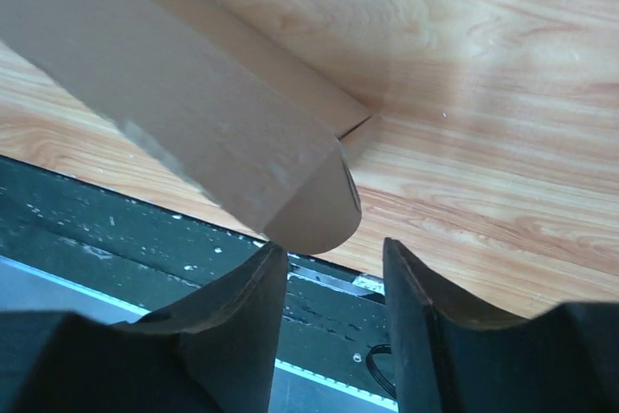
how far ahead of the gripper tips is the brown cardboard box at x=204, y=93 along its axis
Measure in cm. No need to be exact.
4 centimeters
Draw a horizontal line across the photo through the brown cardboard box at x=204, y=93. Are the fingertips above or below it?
below
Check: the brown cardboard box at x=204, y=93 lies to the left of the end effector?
yes
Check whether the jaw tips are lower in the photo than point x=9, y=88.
yes
